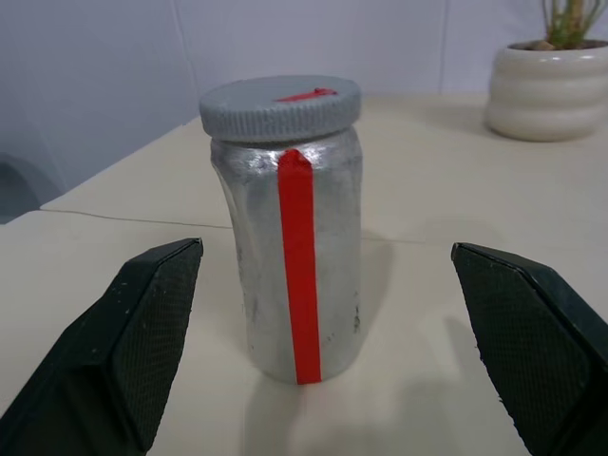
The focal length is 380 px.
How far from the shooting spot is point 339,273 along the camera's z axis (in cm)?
13.3

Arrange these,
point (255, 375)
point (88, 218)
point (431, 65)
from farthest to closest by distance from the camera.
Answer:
point (431, 65), point (88, 218), point (255, 375)

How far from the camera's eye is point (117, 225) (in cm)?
30.7

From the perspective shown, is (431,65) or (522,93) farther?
(431,65)

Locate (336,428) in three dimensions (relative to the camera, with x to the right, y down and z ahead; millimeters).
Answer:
(12, 73, 136)

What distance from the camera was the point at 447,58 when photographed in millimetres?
593

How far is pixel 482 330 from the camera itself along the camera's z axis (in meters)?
0.088

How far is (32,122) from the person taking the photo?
31.07 inches

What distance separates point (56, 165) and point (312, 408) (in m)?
0.895

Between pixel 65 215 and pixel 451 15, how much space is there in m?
0.582

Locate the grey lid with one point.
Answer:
(280, 107)

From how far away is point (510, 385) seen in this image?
7.6 cm

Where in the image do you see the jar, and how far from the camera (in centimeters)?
[297, 256], 12.2 centimeters

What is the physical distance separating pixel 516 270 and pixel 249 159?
7.3cm

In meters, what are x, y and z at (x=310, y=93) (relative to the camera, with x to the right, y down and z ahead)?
(0.002, -0.040, 0.112)

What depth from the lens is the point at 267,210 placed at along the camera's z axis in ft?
0.374

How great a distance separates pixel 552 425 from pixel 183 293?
77mm

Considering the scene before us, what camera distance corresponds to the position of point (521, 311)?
0.238ft

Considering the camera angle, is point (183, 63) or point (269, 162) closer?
point (269, 162)
